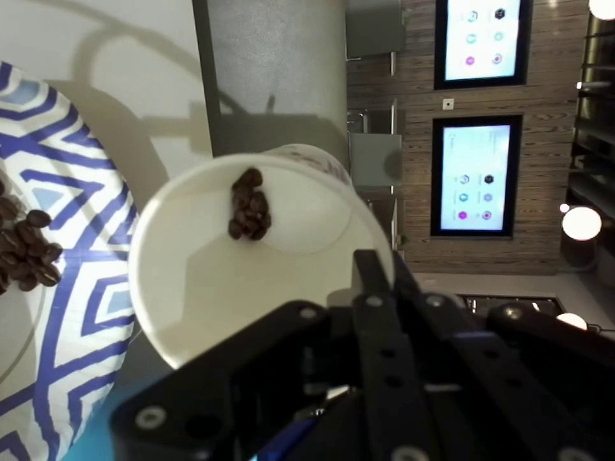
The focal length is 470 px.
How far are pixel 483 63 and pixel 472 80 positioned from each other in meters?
0.136

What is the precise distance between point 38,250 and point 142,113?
0.396 feet

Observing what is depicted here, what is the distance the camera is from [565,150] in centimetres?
362.6

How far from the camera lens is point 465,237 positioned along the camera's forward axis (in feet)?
13.048

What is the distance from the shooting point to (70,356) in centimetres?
20.9

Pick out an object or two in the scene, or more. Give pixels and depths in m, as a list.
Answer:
- blue-and-white bowl (97, 256): 0.223 m

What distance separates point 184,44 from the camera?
1.120 ft

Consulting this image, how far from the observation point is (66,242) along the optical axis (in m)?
0.219

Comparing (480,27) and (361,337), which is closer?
(361,337)

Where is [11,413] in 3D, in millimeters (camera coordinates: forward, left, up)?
(183, 118, -73)

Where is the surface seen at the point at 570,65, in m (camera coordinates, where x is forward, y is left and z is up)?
(3.399, -1.852, 1.165)

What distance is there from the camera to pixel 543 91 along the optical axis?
3471 mm

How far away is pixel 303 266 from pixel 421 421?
0.527ft

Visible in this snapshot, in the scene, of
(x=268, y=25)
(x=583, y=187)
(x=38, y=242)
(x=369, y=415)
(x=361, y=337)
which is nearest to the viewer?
(x=369, y=415)

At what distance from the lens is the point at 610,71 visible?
11.471ft

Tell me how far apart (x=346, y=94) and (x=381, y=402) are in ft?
1.854

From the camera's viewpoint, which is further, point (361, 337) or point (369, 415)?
point (361, 337)

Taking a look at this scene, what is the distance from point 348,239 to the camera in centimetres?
23.9
